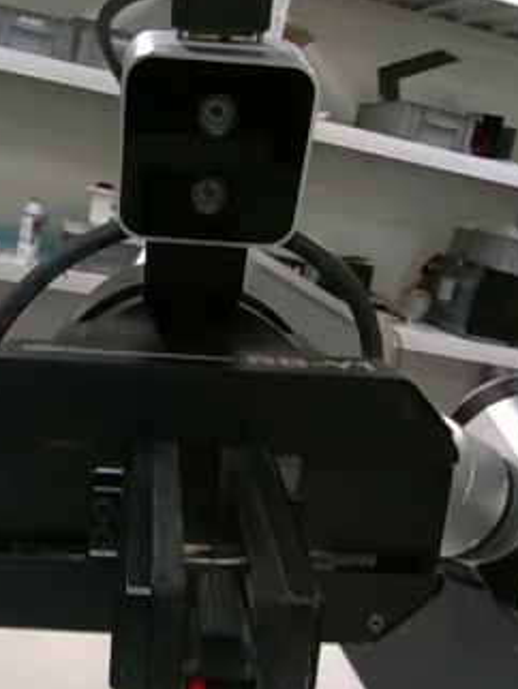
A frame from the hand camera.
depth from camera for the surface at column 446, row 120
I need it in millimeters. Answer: Its depth is about 2973 millimeters.
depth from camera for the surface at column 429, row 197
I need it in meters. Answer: Maybe 3.384 meters.
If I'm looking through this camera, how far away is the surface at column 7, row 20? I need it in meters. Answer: Somewhere near 2.459 meters.
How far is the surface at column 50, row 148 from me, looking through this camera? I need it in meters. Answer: The camera is 2.920 meters from the surface at column 50, row 148.
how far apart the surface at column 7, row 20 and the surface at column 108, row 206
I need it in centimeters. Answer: I get 59.8 centimeters.
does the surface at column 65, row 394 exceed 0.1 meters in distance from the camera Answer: Yes
